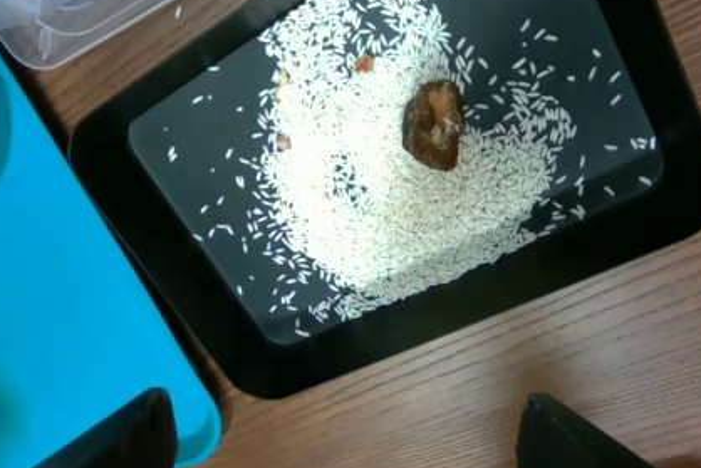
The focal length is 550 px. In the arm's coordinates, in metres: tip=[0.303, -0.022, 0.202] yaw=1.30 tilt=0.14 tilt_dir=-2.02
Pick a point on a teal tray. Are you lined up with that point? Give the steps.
Teal tray: pixel (0, 309)
Spot straight below the gripper: (401, 138)
Offset right in the picture ~ -0.272 m
Offset up in the picture ~ -0.135 m
Picture right, in the arm's axes = (cos(yaw), sin(yaw)) = (cos(1.30), sin(1.30)) = (0.267, 0.964)
Picture up, in the arm's axes = (-sin(yaw), cos(yaw)) = (-0.964, 0.267)
Move = offset right * picture right + offset up * picture up = -0.272 * (0.267, 0.964) + (-0.135) * (-0.964, 0.267) = (0.058, -0.298) m
Target = tip + move = (0.303, -0.022) + (0.058, -0.298) = (0.361, -0.320) m
Length of the move = sqrt(0.058**2 + (-0.298)**2) = 0.304 m
Lined up (within 0.02 m)? 0.304 >= 0.02, so no
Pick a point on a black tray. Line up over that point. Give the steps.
Black tray: pixel (275, 363)
Spot straight below the gripper: (401, 138)
Offset right in the picture ~ -0.072 m
Offset up in the picture ~ -0.145 m
Picture right, in the arm's axes = (cos(yaw), sin(yaw)) = (cos(1.30), sin(1.30)) = (0.267, 0.964)
Picture up, in the arm's axes = (-sin(yaw), cos(yaw)) = (-0.964, 0.267)
Move = offset right * picture right + offset up * picture up = -0.072 * (0.267, 0.964) + (-0.145) * (-0.964, 0.267) = (0.121, -0.108) m
Target = tip + move = (0.303, -0.022) + (0.121, -0.108) = (0.424, -0.130) m
Length of the move = sqrt(0.121**2 + (-0.108)**2) = 0.162 m
Lined up before the move (within 0.02 m)? 0.162 >= 0.02, so no
